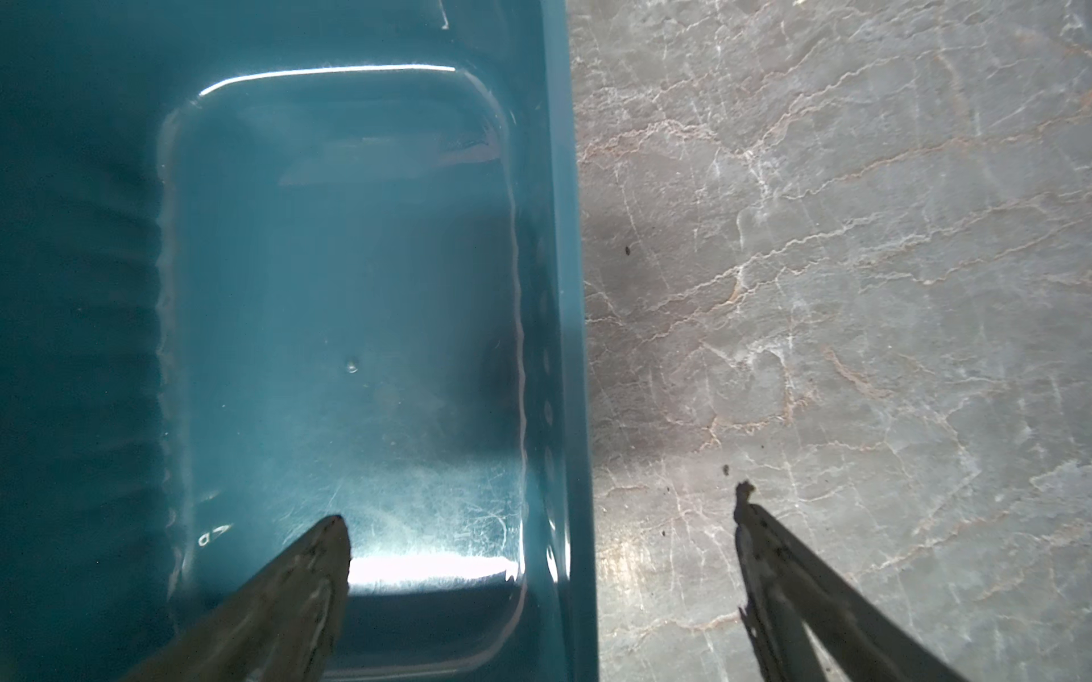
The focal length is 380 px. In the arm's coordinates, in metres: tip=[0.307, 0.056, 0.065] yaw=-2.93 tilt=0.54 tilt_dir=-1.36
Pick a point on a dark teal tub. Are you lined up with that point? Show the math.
Dark teal tub: at (293, 314)
Going straight down, the gripper lands at: (540, 484)
Gap right in the image ≈ -0.098 m
Gap up in the image ≈ 0.060 m
Image right, in the arm's axes = (cos(yaw), sin(yaw)) = (cos(-2.93), sin(-2.93)) = (-0.978, -0.210)
Image up, in the arm's axes = (-sin(yaw), cos(yaw)) = (0.210, -0.978)
Move = gap right × image right + gap up × image up = -0.098 × (-0.978, -0.210) + 0.060 × (0.210, -0.978) = (0.108, -0.038) m
Target = tip + move = (0.307, 0.056) + (0.108, -0.038) = (0.415, 0.018) m
Length of the move = √(0.108² + (-0.038)²) = 0.114 m
Lined up (within 0.02 m)? 0.114 ≥ 0.02, so no
